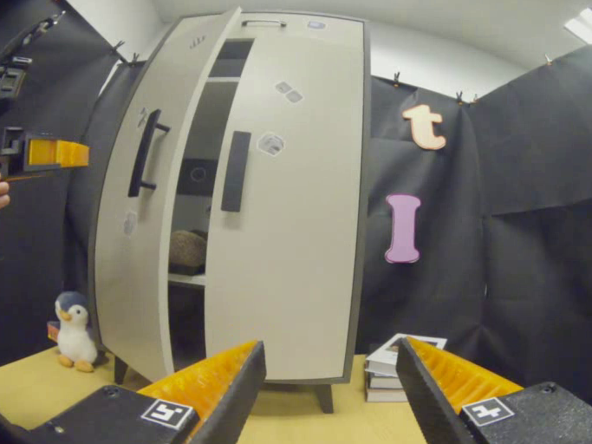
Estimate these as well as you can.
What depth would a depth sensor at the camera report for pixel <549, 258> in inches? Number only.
28.6

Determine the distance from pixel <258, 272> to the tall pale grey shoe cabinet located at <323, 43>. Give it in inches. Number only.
23.6

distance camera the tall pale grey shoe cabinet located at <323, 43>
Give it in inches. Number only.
21.1

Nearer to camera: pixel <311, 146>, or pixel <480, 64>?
pixel <311, 146>

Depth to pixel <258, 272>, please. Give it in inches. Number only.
17.7

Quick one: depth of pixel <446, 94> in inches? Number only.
47.9

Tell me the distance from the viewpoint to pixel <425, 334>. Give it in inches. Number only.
39.9

